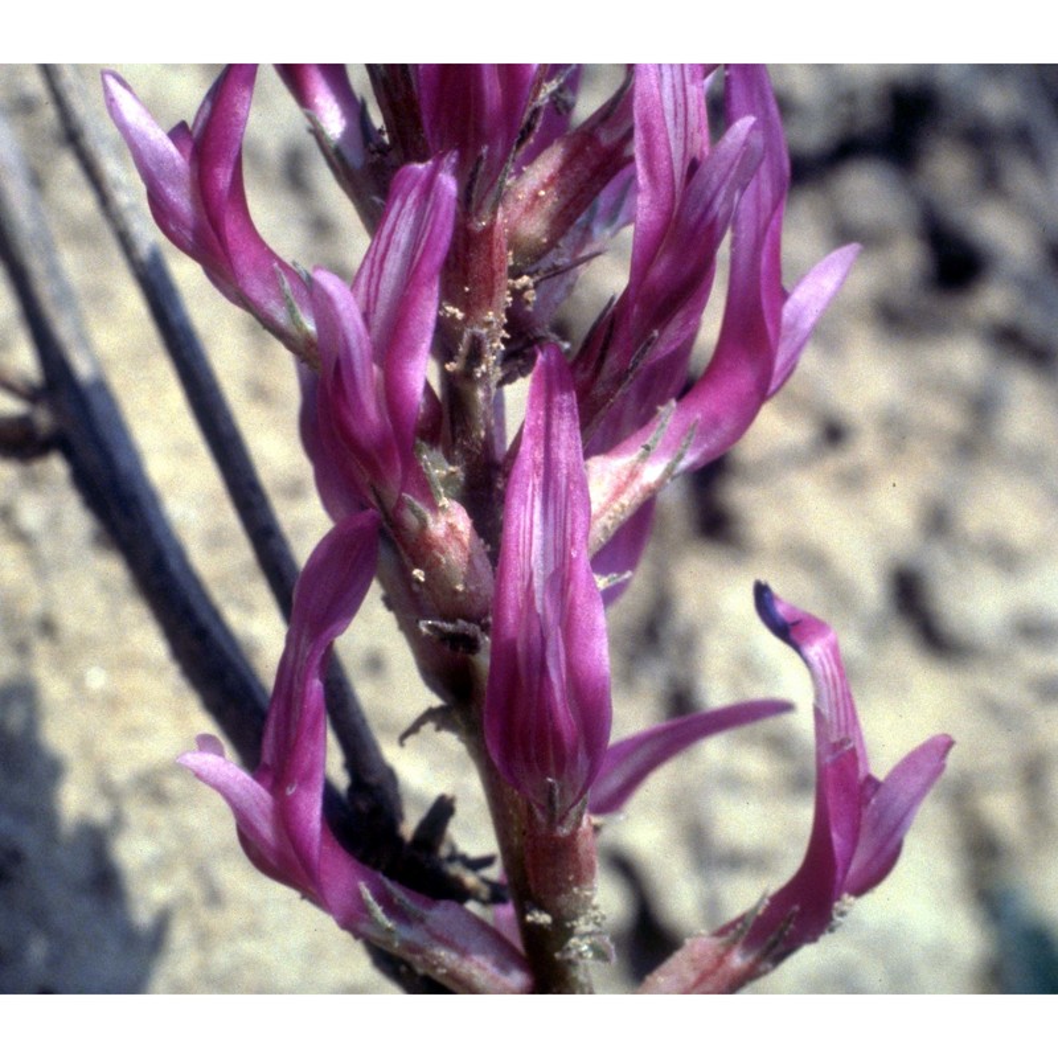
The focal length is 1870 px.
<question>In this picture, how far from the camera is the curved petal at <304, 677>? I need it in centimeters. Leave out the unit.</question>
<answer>6.8</answer>
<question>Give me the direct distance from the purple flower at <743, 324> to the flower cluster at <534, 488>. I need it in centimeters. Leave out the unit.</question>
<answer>1.3</answer>
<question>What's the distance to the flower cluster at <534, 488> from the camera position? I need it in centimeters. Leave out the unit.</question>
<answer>6.4</answer>
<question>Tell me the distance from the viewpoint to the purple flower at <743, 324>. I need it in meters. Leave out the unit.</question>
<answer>0.072</answer>
